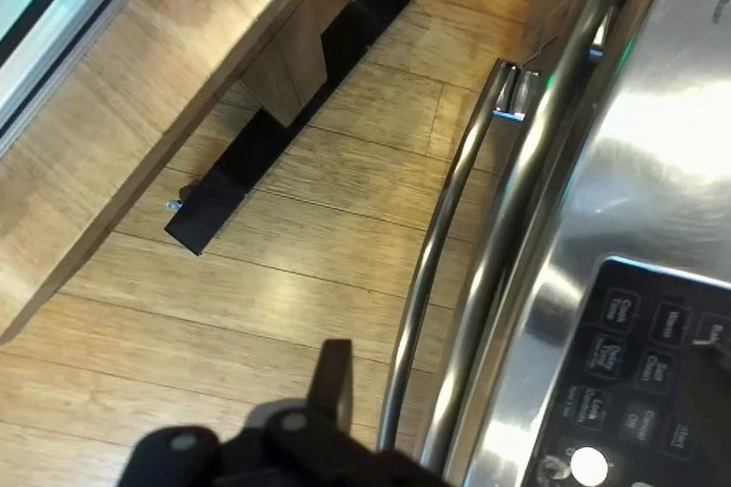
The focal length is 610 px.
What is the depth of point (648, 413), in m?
0.29
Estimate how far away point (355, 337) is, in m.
1.19
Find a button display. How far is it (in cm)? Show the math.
Position in the image: (670, 315)
Endpoints: (664, 344), (675, 304)
Size in the image = sqrt((675 - 664)**2 + (344 - 304)**2) = 41 px
Physical size ~ 1.9 cm
Depth = focal length * physical size / size in the image = 610 * 1.9 / 41 = 28.3 cm
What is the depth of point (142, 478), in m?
0.10
